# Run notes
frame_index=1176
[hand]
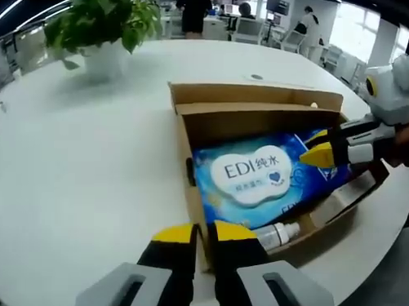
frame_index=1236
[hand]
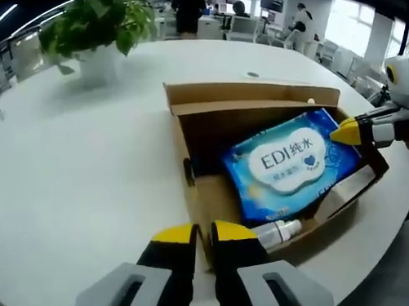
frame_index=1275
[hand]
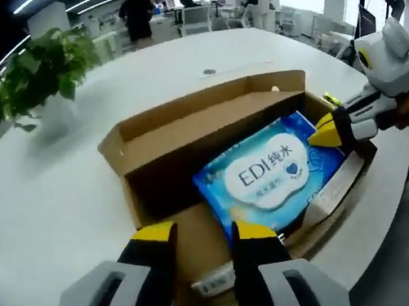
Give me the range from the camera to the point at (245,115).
20.7 cm.
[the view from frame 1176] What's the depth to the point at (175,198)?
21.2 cm.
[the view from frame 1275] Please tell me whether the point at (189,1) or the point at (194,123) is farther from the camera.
The point at (189,1).
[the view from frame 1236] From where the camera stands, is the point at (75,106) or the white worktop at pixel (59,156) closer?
The white worktop at pixel (59,156).
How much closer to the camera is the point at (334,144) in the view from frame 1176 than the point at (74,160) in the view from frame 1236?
8.2 cm.
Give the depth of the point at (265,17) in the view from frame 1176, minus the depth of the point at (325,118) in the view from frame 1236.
243.8 cm.
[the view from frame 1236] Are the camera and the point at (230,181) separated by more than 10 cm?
Yes.
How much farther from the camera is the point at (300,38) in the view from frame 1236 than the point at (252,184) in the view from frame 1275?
232.9 cm.
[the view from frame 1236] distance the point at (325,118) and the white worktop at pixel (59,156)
45.3 cm.
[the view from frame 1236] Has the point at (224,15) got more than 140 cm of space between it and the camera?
Yes.
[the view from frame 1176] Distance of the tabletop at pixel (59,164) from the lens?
22.2 cm.
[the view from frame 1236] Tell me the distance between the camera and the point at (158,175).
23.4 cm.
